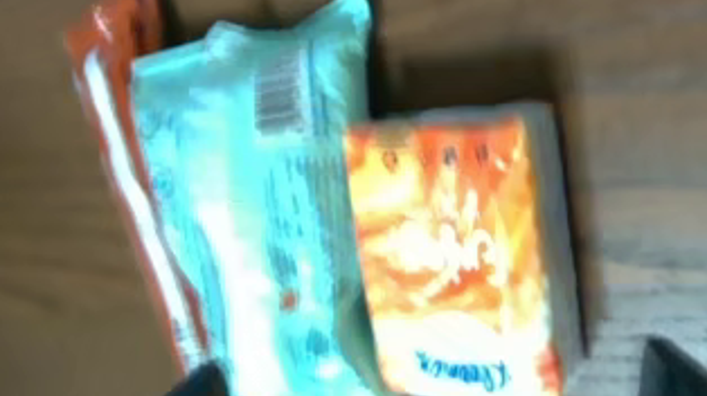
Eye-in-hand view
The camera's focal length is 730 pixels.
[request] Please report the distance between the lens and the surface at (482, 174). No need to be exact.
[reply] Seen from the camera, the surface at (482, 174) lies at a depth of 170 mm.
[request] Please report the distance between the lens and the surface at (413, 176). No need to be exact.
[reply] Seen from the camera, the surface at (413, 176) lies at a depth of 181 mm.
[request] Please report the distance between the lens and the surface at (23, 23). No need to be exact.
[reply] Seen from the camera, the surface at (23, 23) lies at a depth of 306 mm.
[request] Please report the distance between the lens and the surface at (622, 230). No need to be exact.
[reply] Seen from the camera, the surface at (622, 230) lies at a depth of 183 mm.
